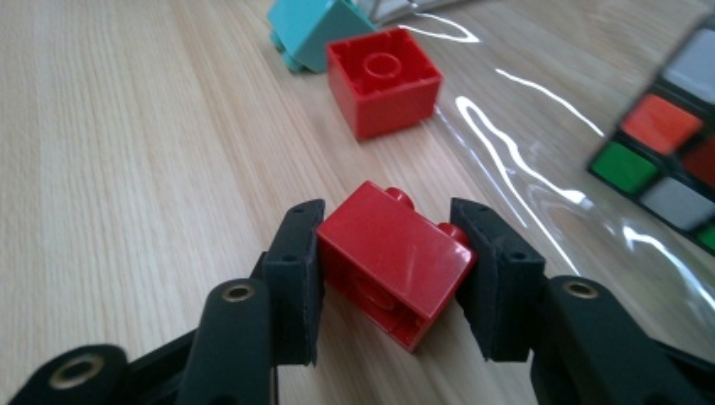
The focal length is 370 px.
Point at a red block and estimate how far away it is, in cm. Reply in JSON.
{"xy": [398, 260], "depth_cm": 7.1}
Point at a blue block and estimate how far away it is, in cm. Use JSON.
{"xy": [311, 22], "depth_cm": 13.9}
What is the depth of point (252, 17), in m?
0.18
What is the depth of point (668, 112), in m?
0.10
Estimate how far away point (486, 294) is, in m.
0.07
